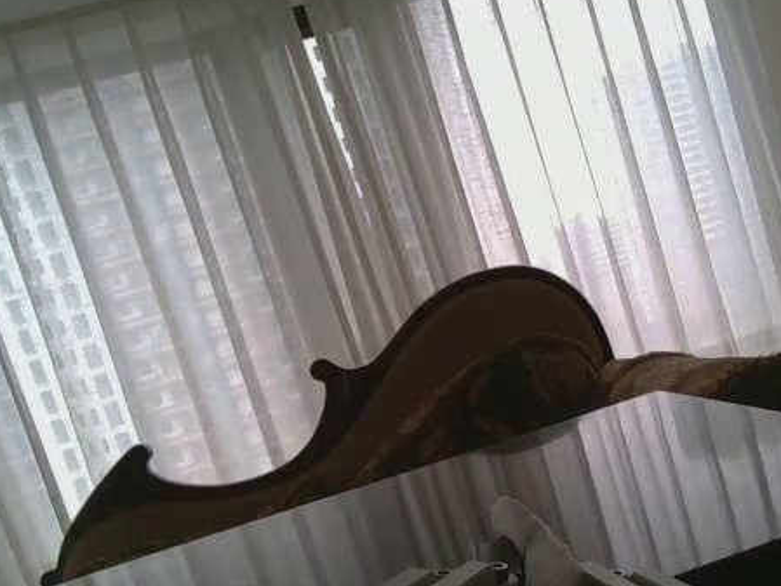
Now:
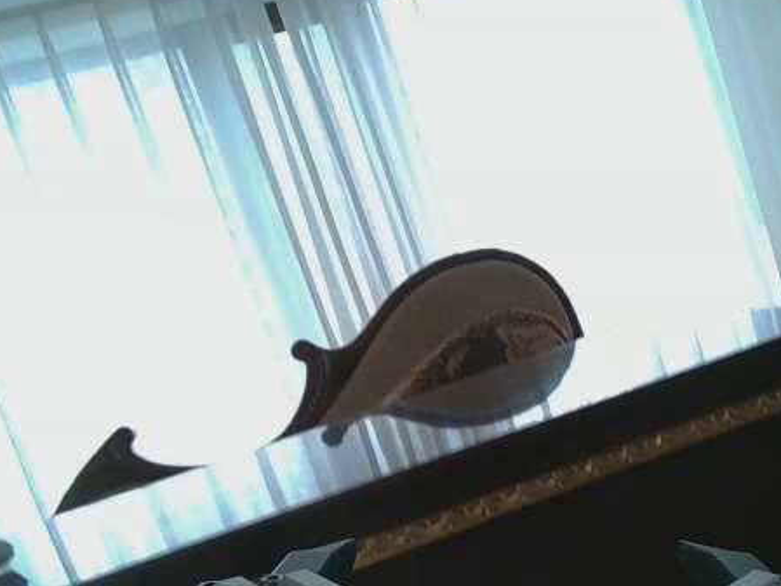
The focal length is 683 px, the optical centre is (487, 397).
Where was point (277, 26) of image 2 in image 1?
[305, 31]
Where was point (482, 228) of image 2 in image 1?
[513, 242]
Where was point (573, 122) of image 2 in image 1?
[608, 130]
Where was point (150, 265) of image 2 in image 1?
[173, 274]
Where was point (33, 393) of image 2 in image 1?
[56, 403]
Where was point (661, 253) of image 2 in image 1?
[699, 267]
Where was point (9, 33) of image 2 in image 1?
[37, 40]
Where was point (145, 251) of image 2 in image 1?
[168, 260]
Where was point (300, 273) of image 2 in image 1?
[323, 285]
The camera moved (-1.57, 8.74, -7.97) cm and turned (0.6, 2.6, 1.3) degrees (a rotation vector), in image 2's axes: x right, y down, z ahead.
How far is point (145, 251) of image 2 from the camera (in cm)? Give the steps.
Match in image 1: (168, 260)
Lens distortion: small
Without the rotation = (168, 260) rotated by (-0.6, -2.6, -1.3) degrees = (127, 272)
Shift in y = 272 − 251 = 21 px
Pixels from centre = 272 − 397 = -125 px
Depth = (focal length × move down − pixels from centre × move ahead) ÷ shift = (683 × 8.74 − (-125) × (-7.97)) ÷ 21 = (5969.42 − 996.25) ÷ 21 = 4973.17 ÷ 21 = 236.8 cm
